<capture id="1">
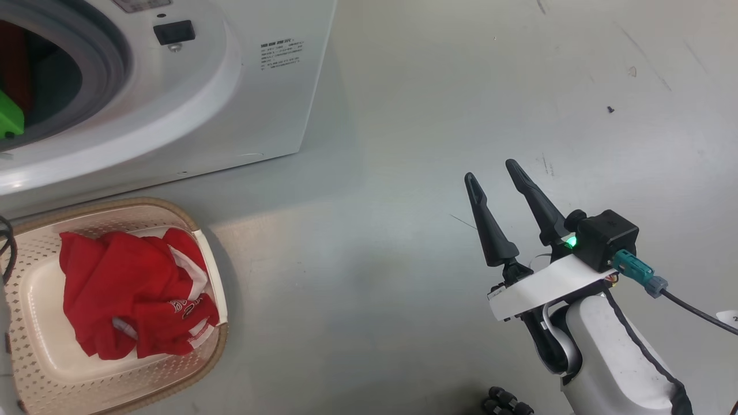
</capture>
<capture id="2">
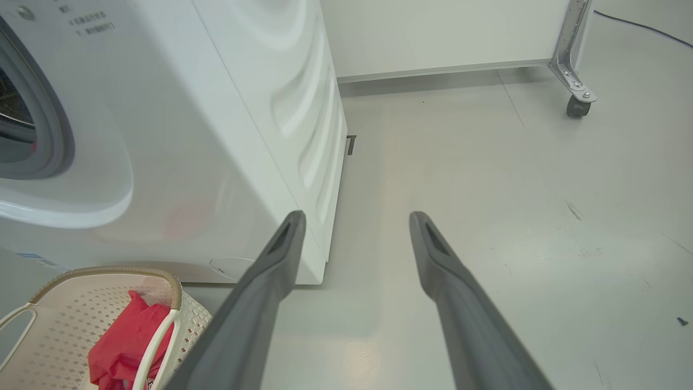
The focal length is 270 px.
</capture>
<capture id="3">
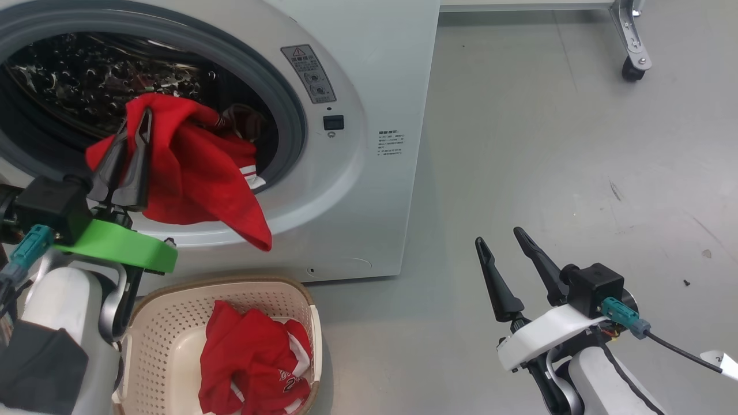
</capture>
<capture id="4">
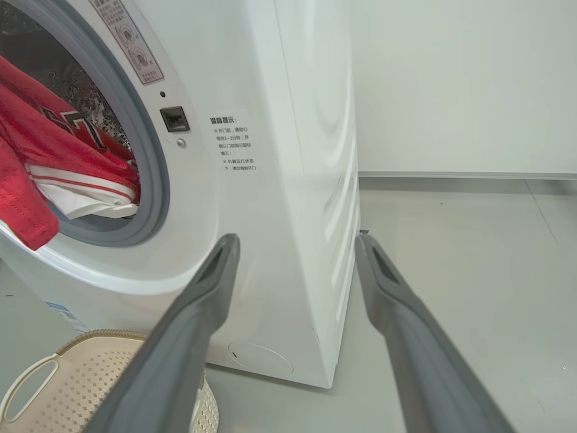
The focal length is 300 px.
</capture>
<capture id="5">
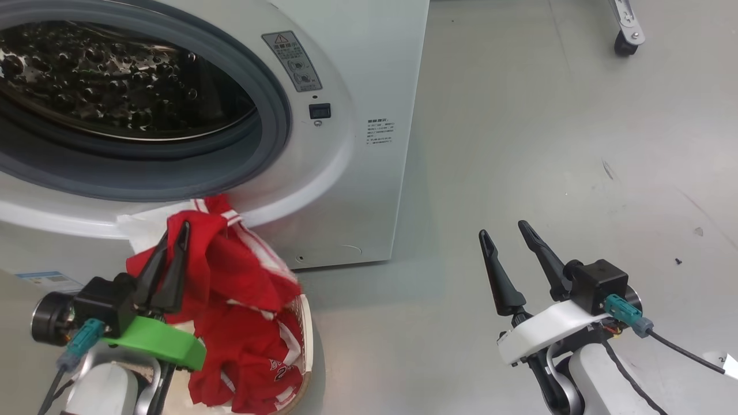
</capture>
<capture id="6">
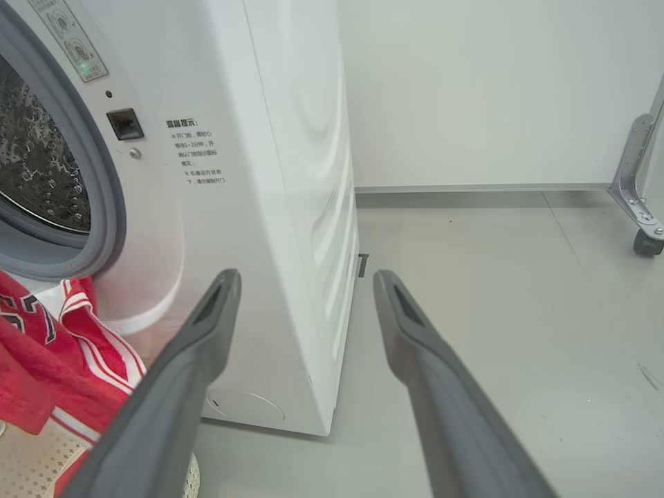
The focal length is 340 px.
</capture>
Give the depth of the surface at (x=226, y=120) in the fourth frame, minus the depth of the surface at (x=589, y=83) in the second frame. -0.511 m.
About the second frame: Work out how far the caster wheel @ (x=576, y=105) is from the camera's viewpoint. 0.636 m.
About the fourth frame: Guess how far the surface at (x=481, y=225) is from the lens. 0.786 m.
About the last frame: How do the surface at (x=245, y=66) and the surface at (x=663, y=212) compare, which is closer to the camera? The surface at (x=245, y=66).
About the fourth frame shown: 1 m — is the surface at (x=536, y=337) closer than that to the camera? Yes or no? Yes.
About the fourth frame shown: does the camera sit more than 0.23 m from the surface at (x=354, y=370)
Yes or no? Yes.
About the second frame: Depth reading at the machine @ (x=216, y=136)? 0.218 m.
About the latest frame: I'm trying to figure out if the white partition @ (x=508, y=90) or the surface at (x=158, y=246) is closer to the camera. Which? The surface at (x=158, y=246).
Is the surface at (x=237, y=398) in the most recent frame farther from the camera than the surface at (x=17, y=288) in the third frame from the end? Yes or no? No.
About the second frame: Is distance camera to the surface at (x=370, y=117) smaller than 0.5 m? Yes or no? No.
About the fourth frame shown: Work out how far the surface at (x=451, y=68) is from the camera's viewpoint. 0.717 m.
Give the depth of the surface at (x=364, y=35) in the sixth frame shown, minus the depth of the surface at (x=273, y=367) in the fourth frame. 0.262 m.
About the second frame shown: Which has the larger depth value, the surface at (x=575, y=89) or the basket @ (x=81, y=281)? The surface at (x=575, y=89).
